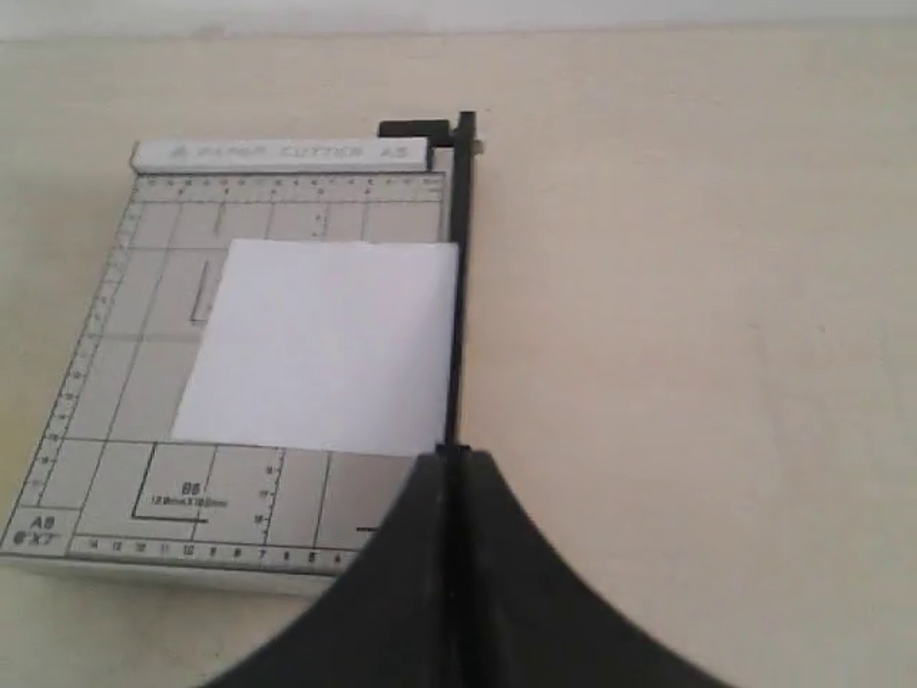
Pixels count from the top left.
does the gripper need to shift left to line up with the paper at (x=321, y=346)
Yes.

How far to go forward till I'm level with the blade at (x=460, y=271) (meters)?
Estimated 0.223 meters.

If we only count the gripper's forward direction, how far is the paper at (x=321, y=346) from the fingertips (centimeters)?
That'd be 20.0 centimeters.

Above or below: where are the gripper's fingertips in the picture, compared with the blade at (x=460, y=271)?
The gripper's fingertips appear below the blade at (x=460, y=271) in the picture.

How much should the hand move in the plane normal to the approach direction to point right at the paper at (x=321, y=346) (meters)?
Aligning the claw with the paper at (x=321, y=346) in the gripper's own frame takes 0.059 meters to the left and 0.056 meters down.

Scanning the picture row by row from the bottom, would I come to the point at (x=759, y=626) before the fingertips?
Yes.

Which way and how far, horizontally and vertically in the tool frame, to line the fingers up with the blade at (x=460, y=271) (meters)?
It's 0.006 meters to the right and 0.027 meters down.

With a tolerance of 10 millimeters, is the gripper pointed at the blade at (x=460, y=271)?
No.

